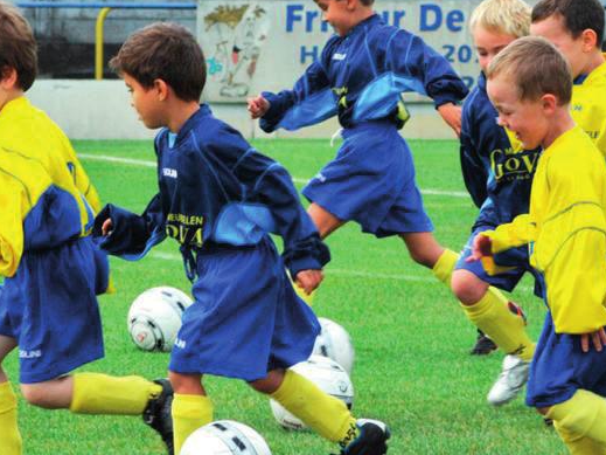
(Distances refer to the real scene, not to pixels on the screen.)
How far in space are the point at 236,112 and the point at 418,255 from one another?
27700mm

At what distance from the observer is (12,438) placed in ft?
36.3

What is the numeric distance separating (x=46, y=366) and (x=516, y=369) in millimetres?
3485

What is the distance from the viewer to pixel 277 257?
34.7ft

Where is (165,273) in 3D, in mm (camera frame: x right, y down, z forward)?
(-889, 294, 22218)

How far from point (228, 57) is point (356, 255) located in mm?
19805

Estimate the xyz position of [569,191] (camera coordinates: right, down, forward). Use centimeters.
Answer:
(75, -10, 972)

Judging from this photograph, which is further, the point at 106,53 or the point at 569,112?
the point at 106,53

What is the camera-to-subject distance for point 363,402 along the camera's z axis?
1397cm

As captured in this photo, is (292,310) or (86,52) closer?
(292,310)

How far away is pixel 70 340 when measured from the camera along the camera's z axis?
35.5 feet

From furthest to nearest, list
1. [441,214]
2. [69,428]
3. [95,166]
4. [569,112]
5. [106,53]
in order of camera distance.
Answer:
[106,53]
[95,166]
[441,214]
[69,428]
[569,112]

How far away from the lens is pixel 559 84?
32.6 ft

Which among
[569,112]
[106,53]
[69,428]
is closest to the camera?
[569,112]

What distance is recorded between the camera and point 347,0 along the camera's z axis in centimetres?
1635

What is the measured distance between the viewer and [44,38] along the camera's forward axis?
6433cm

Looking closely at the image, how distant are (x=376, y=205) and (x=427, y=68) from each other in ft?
2.69

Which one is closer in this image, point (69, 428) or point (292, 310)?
point (292, 310)

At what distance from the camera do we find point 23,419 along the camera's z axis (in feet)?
43.1

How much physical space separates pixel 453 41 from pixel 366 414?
99.2 ft

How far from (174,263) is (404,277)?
2.10 m

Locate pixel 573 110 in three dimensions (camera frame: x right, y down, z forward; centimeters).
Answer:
(98, -42, 1246)

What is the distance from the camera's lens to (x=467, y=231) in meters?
26.6
